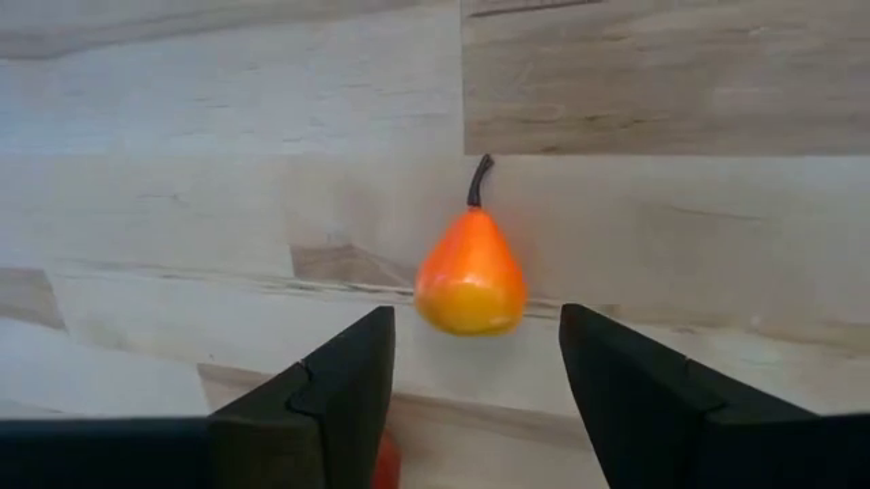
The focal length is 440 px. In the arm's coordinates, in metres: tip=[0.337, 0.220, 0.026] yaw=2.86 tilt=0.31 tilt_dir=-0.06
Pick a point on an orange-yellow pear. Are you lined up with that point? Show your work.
Orange-yellow pear: pixel (469, 287)
Where the gripper would land: (490, 310)
Gap right in the picture ≈ -0.007 m
Gap up in the picture ≈ 0.005 m
Picture right, in the arm's axes = (cos(yaw), sin(yaw)) = (cos(2.86), sin(2.86)) = (-0.961, 0.278)
Picture up, in the arm's axes = (-sin(yaw), cos(yaw)) = (-0.278, -0.961)
Move = gap right × picture right + gap up × picture up = -0.007 × (-0.961, 0.278) + 0.005 × (-0.278, -0.961) = (0.005, -0.007) m
New position = tip + move = (0.337, 0.220) + (0.005, -0.007) = (0.342, 0.213) m
Length of the move = √(0.005² + (-0.007)²) = 0.009 m
Lined up (within 0.02 m)? 0.009 < 0.02, so yes
